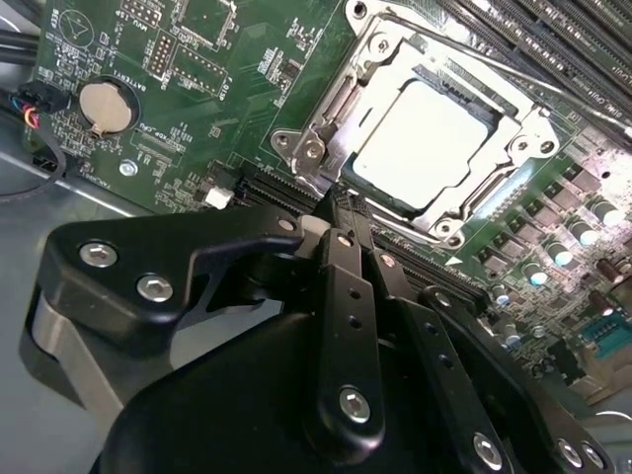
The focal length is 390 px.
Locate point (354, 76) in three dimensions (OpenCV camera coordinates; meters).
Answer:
(0.015, -0.058, 0.143)

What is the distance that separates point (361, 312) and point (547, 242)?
142 millimetres

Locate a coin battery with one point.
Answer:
[104,106]

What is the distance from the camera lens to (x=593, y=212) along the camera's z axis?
0.17 meters

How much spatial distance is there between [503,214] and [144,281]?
0.16m

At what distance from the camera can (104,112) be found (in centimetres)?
15.2

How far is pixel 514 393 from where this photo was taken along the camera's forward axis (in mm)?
91

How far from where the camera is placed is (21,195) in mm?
145

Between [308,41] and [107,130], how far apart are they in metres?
0.09

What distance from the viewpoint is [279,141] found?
0.16 metres

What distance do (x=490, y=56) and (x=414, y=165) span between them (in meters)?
0.05

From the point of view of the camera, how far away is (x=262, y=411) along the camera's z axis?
62 millimetres

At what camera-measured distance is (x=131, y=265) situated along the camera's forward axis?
0.07 meters

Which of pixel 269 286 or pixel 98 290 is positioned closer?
pixel 98 290

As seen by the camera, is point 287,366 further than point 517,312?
No

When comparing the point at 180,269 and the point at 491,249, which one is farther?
the point at 491,249

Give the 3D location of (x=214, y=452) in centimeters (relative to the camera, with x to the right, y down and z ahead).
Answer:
(-1.4, 3.0, 5.3)

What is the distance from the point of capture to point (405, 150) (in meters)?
0.15

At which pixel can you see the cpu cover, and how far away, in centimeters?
(380,54), 13.8 centimeters
